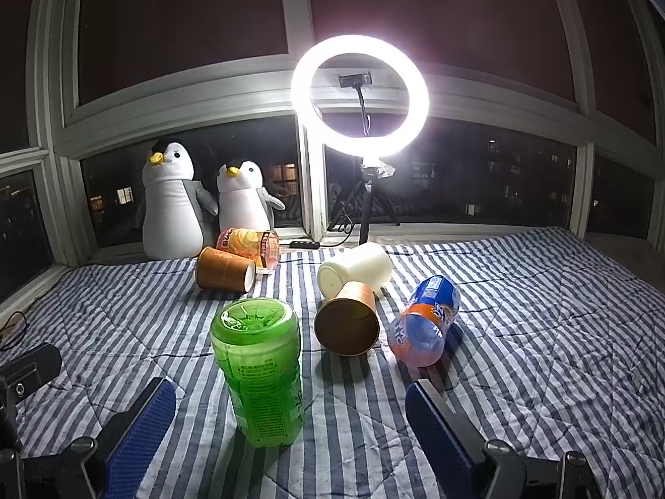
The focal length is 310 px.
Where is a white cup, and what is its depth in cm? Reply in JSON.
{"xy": [356, 268], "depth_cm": 41.7}
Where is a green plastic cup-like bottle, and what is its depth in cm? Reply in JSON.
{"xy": [259, 372], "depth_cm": 19.3}
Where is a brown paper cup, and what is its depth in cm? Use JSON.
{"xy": [348, 321], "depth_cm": 34.3}
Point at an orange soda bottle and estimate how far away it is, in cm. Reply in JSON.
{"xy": [426, 321], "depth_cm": 29.0}
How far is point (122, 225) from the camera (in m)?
0.788
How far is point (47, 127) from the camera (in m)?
0.556
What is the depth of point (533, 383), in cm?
25.3
